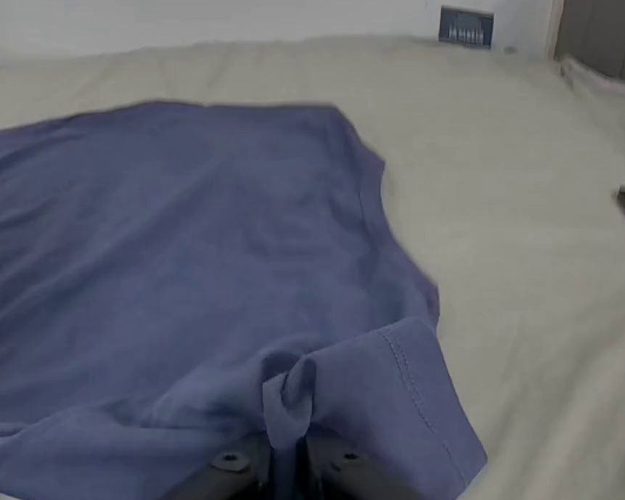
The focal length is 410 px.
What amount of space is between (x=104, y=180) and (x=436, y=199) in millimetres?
301

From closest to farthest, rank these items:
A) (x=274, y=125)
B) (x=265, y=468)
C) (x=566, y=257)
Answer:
(x=265, y=468)
(x=566, y=257)
(x=274, y=125)

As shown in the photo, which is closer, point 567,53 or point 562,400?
point 562,400

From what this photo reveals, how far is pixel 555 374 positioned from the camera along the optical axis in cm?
21.2

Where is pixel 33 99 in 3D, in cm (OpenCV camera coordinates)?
(-48.5, -26.6, 58.2)

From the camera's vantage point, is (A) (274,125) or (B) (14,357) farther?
(A) (274,125)

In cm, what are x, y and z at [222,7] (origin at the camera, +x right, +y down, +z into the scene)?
(-24.1, -66.7, 99.3)

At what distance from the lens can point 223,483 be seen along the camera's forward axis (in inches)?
2.97

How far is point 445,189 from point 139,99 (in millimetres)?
442

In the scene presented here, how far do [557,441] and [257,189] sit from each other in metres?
0.279

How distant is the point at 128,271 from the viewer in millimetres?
260

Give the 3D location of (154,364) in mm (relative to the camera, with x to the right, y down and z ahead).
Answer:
(-85, 62, 207)

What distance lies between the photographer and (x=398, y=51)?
84.9 cm

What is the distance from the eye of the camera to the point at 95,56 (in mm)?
919

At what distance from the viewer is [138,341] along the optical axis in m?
0.218

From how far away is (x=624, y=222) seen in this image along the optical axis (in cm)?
35.4

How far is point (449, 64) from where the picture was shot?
76.9 centimetres

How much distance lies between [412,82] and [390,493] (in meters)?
0.666

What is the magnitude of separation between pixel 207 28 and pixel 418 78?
2.225 ft

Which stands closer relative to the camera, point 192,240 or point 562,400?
point 562,400

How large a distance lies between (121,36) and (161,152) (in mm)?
896

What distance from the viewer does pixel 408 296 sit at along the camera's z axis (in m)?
0.246

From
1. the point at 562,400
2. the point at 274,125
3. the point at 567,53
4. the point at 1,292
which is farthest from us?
the point at 567,53
